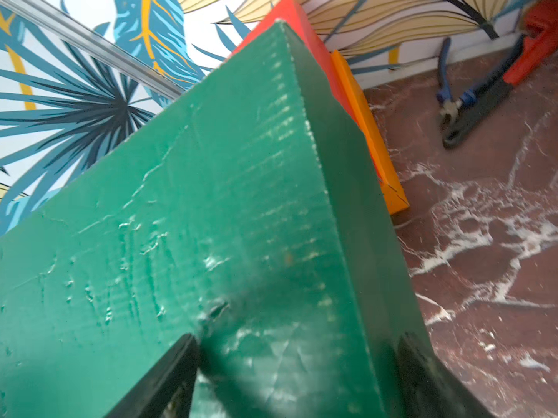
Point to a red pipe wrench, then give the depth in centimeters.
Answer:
(532, 48), 32.4 centimeters

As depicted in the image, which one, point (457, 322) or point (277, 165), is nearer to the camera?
point (277, 165)

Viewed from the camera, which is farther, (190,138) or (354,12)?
(354,12)

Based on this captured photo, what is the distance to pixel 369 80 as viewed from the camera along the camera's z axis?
51.8cm

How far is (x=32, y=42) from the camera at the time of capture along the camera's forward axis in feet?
1.677

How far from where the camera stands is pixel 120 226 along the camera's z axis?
0.131 meters

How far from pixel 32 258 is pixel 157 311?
140 mm

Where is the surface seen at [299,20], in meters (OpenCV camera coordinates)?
(0.029, -0.236, 0.335)

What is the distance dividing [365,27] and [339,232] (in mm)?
475

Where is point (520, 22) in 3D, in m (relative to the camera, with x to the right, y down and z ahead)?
(0.368, -0.265, 0.359)

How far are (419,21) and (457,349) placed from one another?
46.0cm

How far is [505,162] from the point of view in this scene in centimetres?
33.5

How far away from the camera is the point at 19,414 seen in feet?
0.608

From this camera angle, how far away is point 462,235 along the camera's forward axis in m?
0.353

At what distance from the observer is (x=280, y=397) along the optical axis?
0.259ft

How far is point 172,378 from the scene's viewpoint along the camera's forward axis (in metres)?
0.081

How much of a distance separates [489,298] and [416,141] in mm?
240

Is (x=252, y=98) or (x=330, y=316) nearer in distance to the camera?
(x=330, y=316)

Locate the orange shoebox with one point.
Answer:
(368,131)
